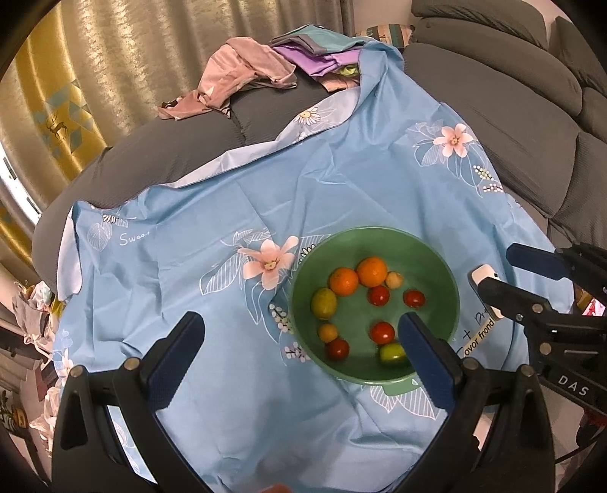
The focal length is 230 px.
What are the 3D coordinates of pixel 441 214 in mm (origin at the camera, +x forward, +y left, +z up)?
(403, -273, 66)

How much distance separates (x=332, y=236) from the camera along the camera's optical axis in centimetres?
30.8

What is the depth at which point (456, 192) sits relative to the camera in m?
0.43

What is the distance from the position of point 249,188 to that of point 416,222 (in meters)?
0.36

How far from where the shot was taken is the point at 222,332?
1.060 ft

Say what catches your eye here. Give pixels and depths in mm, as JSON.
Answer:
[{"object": "green fruit", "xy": [390, 352], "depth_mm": 246}]

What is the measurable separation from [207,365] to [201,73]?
3.318 ft

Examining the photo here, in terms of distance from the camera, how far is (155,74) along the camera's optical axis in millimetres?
565

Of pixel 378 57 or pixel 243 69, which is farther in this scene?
pixel 378 57

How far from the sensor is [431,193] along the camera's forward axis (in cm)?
44.3

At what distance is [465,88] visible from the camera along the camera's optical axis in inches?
17.43

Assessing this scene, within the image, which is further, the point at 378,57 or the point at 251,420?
the point at 378,57

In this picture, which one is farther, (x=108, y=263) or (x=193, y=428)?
(x=108, y=263)

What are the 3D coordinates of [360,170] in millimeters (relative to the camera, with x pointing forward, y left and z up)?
(508, -131, 179)

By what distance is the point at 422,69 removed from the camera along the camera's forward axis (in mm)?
502

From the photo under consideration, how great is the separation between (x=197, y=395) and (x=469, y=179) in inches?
27.35

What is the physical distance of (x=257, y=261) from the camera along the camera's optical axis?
0.36 m

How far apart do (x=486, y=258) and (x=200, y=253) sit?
54.2cm
